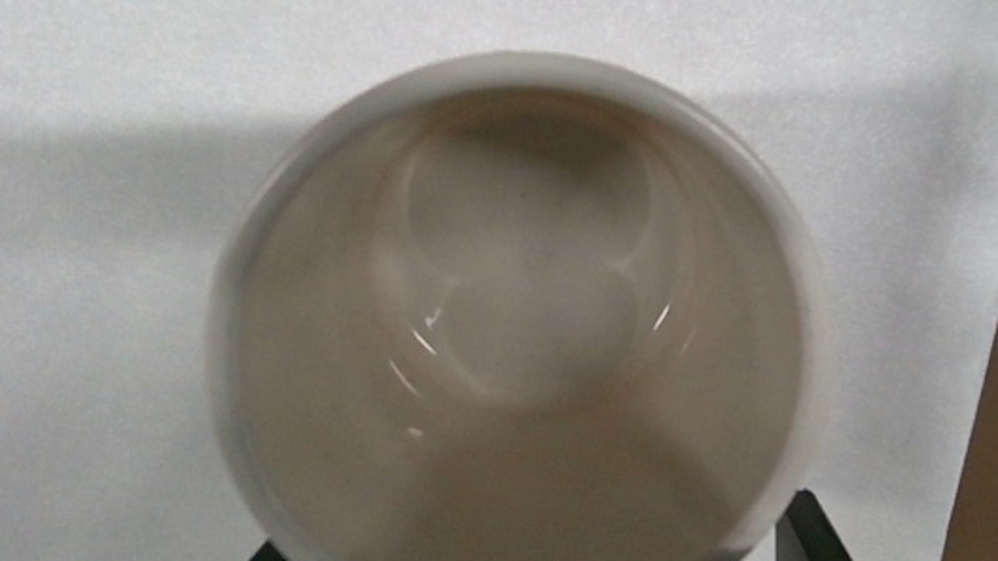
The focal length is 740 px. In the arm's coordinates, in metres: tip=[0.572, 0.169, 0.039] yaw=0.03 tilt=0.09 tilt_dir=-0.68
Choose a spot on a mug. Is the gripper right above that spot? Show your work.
Mug: pixel (516, 349)
Spot straight below the gripper: (562, 503)
Gap right in the image ≈ -0.010 m
Gap up in the image ≈ 0.027 m
Image right, in the arm's axes = (cos(yaw), sin(yaw)) = (cos(0.03), sin(0.03)) = (1.000, 0.030)
Image up, in the arm's axes = (-sin(yaw), cos(yaw)) = (-0.030, 1.000)
Move = gap right × image right + gap up × image up = -0.010 × (1.000, 0.030) + 0.027 × (-0.030, 1.000) = (-0.011, 0.027) m
New position = tip + move = (0.572, 0.169) + (-0.011, 0.027) = (0.561, 0.196) m
Length of the move = √((-0.011)² + 0.027²) = 0.029 m
Lined up (within 0.02 m)? 0.029 ≥ 0.02, so no
